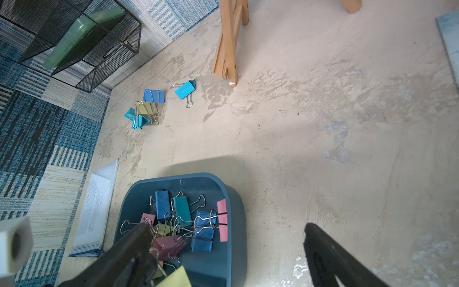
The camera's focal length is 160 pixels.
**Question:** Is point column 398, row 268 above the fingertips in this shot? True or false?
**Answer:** false

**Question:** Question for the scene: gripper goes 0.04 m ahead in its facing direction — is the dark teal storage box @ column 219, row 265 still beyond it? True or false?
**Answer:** true

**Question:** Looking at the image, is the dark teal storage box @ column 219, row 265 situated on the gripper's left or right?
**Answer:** left

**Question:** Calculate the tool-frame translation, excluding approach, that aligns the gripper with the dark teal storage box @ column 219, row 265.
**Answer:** 0.012 m left, 0.174 m down

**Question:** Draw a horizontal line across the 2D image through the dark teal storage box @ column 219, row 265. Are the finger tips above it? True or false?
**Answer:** true

